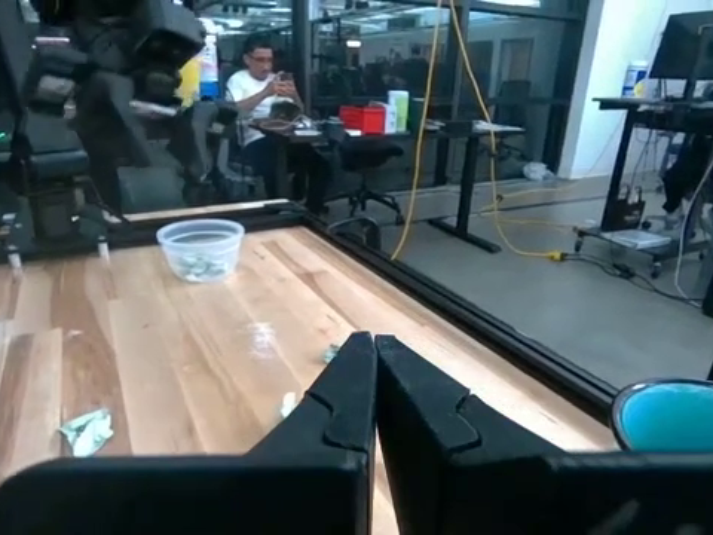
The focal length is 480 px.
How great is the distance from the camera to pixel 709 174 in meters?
2.909

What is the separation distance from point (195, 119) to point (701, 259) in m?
3.644

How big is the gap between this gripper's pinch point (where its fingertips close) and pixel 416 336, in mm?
380

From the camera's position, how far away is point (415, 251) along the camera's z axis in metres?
3.237

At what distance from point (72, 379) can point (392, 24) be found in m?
3.678

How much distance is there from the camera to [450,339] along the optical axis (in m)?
0.478

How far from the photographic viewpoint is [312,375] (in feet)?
1.353

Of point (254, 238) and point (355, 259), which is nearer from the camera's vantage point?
point (355, 259)

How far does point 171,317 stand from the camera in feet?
1.639

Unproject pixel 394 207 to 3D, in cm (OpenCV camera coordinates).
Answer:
(26.9, -43.3, 348.0)

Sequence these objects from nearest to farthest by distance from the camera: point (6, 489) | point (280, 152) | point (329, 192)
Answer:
point (6, 489) → point (280, 152) → point (329, 192)

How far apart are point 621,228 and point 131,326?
3605 millimetres

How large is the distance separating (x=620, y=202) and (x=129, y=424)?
11.979 feet

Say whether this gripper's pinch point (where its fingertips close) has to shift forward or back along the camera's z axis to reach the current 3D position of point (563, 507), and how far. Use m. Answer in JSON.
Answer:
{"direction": "back", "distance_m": 0.073}

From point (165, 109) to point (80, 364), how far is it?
24.0cm

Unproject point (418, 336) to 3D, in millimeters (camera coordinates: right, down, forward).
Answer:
(61, 69, 482)

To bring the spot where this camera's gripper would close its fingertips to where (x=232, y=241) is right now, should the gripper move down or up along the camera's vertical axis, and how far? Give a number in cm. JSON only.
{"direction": "up", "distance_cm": 5.1}

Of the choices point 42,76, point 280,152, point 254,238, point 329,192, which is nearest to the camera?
point 42,76

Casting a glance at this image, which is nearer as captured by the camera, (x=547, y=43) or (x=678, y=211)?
(x=678, y=211)

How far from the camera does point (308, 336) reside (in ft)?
1.557

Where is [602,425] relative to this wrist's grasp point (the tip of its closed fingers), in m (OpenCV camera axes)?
(0.178, 0.100, 0.256)

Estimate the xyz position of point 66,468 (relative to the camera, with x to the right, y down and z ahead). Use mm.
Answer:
(-21, 15, 33)

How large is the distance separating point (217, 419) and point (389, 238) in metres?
3.056

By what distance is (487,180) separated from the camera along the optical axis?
13.660 ft

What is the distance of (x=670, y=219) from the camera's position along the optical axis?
3.462 metres

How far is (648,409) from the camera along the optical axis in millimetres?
240

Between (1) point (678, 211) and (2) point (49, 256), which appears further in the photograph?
(1) point (678, 211)
